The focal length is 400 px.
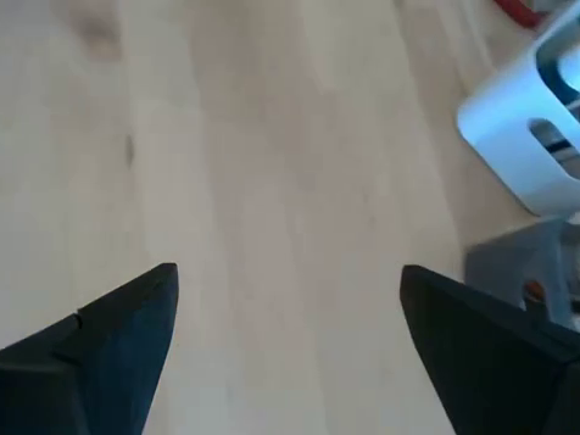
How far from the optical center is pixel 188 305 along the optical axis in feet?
0.789

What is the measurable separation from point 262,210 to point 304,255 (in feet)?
0.138

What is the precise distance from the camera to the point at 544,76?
0.284 m

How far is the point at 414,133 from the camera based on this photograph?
1.094 ft

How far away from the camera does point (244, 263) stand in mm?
259

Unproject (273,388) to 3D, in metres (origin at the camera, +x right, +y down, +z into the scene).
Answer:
(-0.011, 0.106, 0.247)

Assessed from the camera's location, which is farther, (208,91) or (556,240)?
(208,91)

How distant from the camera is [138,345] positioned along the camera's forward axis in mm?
77

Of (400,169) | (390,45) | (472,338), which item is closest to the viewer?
(472,338)

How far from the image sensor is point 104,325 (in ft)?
0.219

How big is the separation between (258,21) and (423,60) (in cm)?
15.1

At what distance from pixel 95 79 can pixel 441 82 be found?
28.4cm

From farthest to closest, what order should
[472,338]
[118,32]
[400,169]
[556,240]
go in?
[400,169], [118,32], [556,240], [472,338]

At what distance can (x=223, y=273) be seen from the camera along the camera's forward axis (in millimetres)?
253

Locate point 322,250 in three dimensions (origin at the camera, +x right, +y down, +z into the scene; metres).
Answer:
(0.022, 0.023, 0.280)

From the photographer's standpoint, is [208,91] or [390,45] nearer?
[208,91]

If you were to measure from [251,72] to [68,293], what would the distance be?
0.197 m

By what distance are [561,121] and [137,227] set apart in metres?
0.290

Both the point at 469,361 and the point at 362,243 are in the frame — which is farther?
the point at 362,243

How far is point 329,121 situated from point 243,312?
0.158 m

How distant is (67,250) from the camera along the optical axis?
8.81 inches

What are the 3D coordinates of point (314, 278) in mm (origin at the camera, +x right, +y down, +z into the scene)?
(16, 42, 274)

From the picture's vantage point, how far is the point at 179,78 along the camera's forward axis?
27.3cm
